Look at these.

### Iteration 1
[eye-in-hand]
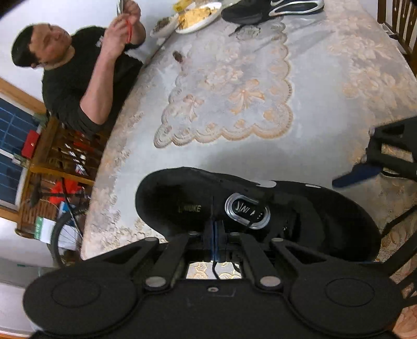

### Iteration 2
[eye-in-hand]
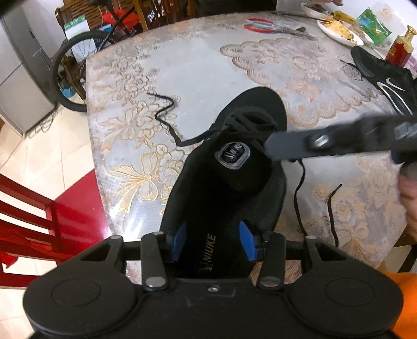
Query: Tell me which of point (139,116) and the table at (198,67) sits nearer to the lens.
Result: point (139,116)
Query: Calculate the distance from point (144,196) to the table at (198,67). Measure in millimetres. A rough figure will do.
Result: 281 millimetres
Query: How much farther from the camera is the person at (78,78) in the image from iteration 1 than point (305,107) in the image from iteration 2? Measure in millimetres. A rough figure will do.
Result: 172 millimetres
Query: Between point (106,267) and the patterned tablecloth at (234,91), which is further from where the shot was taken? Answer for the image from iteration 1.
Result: the patterned tablecloth at (234,91)
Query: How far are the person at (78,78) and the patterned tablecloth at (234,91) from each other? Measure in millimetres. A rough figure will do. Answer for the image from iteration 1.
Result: 562 millimetres
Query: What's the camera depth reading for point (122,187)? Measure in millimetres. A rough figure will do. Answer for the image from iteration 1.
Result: 404 millimetres
